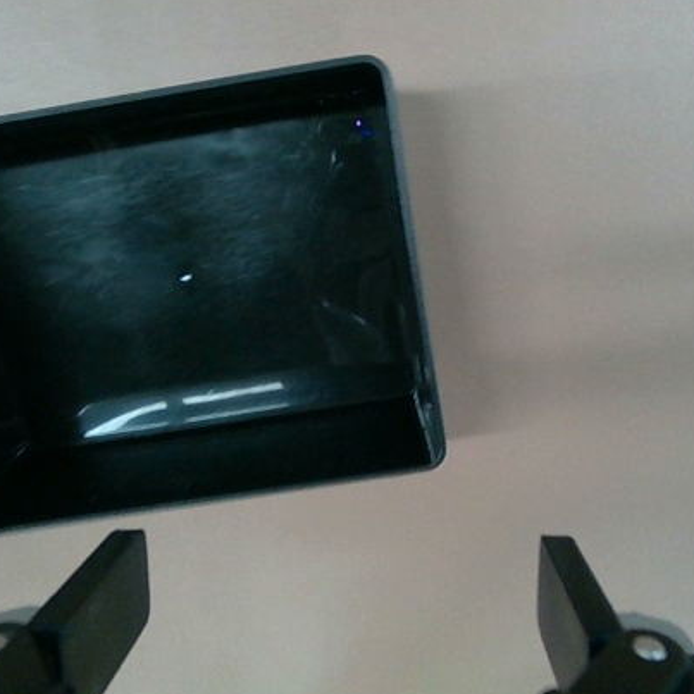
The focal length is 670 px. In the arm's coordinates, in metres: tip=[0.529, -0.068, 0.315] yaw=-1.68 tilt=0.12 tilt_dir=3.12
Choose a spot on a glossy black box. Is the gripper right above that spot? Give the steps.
Glossy black box: at (142, 298)
Going straight down, the gripper lands at: (368, 289)
Error right in the image ≈ -0.161 m
Error up in the image ≈ -0.004 m
Image right, in the arm's axes = (cos(yaw), sin(yaw)) = (cos(-1.68), sin(-1.68)) = (-0.109, -0.994)
Image up, in the arm's axes = (-sin(yaw), cos(yaw)) = (0.994, -0.109)
Move = error right × image right + error up × image up = -0.161 × (-0.109, -0.994) + (-0.004) × (0.994, -0.109) = (0.014, 0.160) m
Target = tip + move = (0.529, -0.068) + (0.014, 0.160) = (0.543, 0.092) m
Length of the move = √(0.014² + 0.160²) = 0.161 m
Lined up (within 0.02 m)? 0.161 ≥ 0.02, so no
